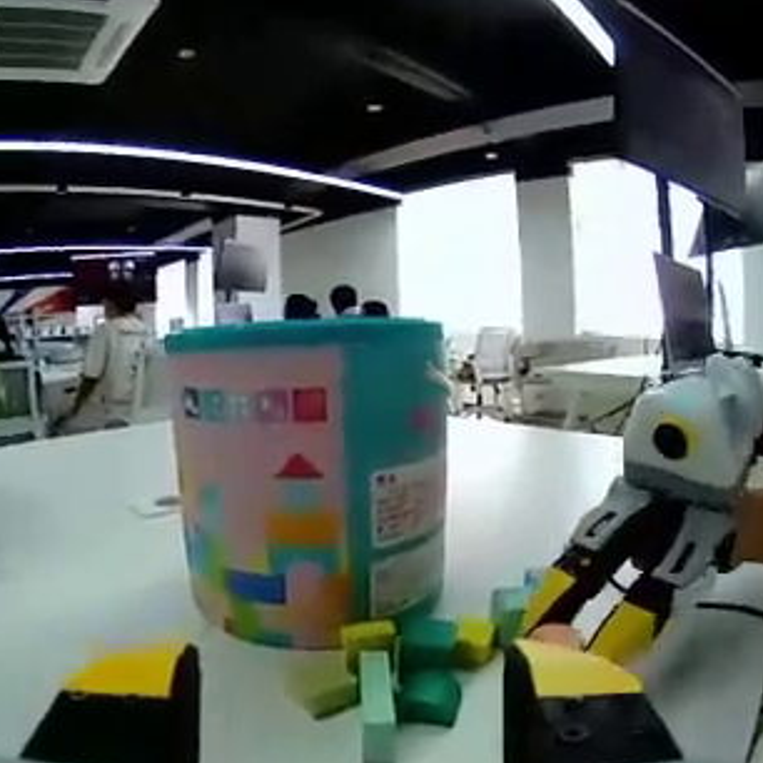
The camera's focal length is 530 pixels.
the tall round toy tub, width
About 0.17 metres.
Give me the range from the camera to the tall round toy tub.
About 0.29 metres.
